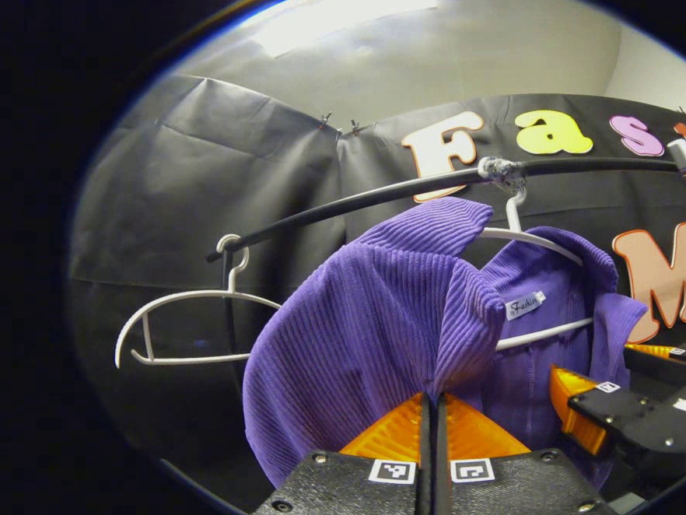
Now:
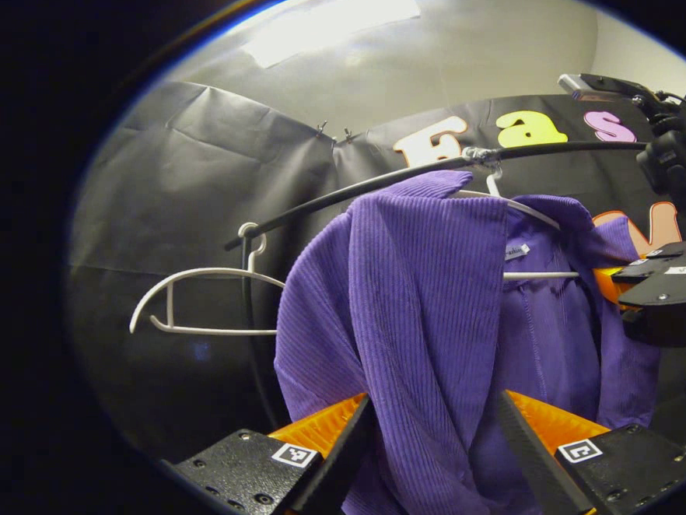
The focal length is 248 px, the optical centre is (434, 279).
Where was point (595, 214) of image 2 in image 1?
[618, 234]
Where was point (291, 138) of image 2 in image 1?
[291, 130]
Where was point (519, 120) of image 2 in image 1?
[540, 120]
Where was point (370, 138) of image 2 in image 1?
[378, 131]
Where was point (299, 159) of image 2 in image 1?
[298, 153]
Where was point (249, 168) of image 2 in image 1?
[241, 163]
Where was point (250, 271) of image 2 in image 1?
[230, 291]
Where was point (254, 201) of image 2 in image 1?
[245, 200]
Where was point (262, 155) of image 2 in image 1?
[257, 149]
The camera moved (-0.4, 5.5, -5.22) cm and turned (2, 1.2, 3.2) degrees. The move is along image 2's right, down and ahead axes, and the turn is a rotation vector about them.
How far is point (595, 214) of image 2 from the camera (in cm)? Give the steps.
In image 1: (618, 234)
Lens distortion: too large to triangulate
Depth by eye ≈ 53.0 cm
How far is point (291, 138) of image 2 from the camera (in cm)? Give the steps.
In image 1: (291, 130)
Lens distortion: too large to triangulate
Depth by eye ≈ 60.6 cm
